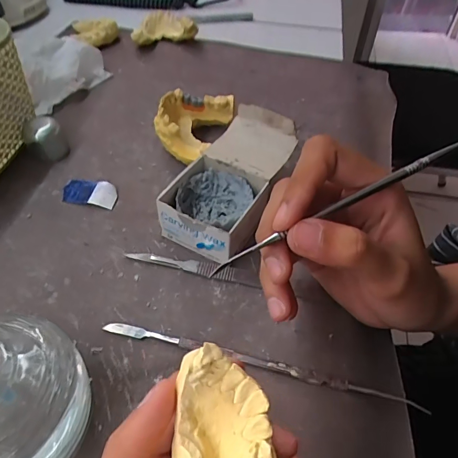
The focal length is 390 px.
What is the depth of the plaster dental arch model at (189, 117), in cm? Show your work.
Edge pixels: (154, 119), (232, 119)
Real size across the view ≈ 6.6 cm
Size in the image = 232 − 154 = 78 px
Distance = focal length × real size / size in the image = 390 × 6.6 / 78 = 33.0 cm
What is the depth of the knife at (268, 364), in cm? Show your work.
Edge pixels: (105, 325), (420, 405)
Real size across the view ≈ 17.7 cm
Size in the image = √((420 − 105)² + (405 − 325)²) = 325 px
Distance = focal length × real size / size in the image = 390 × 17.7 / 325 = 21.2 cm
